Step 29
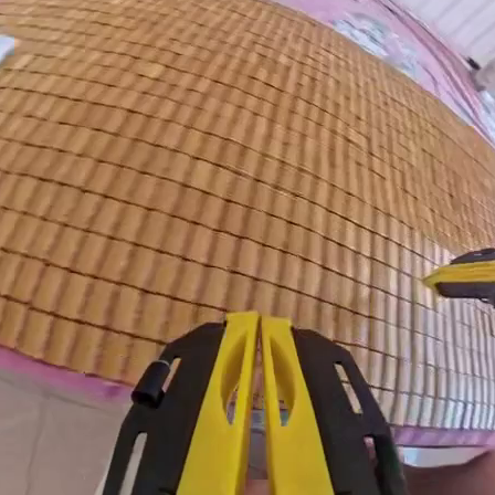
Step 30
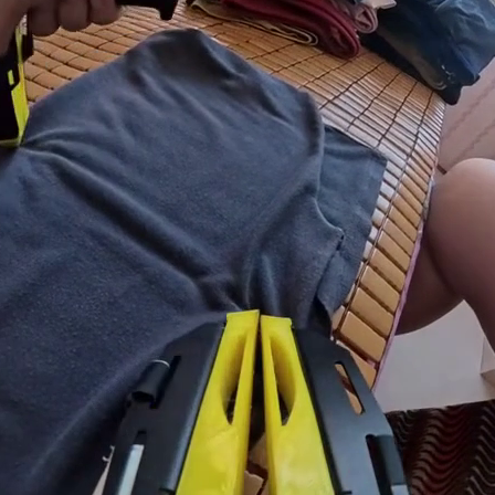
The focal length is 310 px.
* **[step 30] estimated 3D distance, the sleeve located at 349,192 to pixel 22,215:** 12.4 inches
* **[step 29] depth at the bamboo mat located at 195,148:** 16.0 inches
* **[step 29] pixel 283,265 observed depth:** 14.6 inches
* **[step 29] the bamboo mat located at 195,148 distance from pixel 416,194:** 16.8 inches
